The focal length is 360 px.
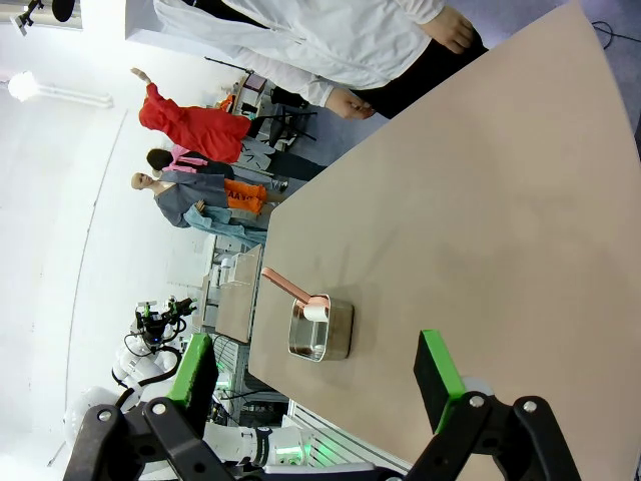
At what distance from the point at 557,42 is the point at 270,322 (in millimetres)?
994

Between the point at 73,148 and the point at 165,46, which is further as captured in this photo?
the point at 73,148

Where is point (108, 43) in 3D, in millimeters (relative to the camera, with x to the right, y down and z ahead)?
(-2598, -2474, 3399)

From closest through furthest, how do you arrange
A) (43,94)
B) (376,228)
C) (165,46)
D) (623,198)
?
(623,198) → (376,228) → (165,46) → (43,94)

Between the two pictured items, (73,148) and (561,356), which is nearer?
(561,356)

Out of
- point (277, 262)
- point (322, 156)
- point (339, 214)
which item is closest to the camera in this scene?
point (339, 214)

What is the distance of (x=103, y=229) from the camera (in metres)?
4.246

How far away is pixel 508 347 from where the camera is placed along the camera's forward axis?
13.84 inches

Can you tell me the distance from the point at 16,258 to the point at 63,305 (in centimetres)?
95.6

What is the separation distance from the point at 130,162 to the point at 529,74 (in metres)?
5.145

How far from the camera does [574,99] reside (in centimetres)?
31.7

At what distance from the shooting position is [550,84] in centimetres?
35.0

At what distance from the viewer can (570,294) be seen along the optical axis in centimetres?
29.8

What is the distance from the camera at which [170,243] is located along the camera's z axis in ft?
15.252

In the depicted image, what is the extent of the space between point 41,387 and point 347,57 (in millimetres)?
5235

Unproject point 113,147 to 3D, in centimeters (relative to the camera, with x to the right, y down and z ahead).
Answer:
(-292.4, -138.9, 440.7)

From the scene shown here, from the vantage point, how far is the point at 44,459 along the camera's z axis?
3.113 m

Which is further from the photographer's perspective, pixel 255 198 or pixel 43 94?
pixel 43 94

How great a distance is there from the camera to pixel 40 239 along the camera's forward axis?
3808mm

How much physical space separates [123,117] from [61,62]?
130.6 cm

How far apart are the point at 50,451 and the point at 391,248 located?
5.400 metres

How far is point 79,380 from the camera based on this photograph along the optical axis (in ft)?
12.532

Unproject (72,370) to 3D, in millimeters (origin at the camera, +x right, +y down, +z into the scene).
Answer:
(-3279, 1626, 3800)
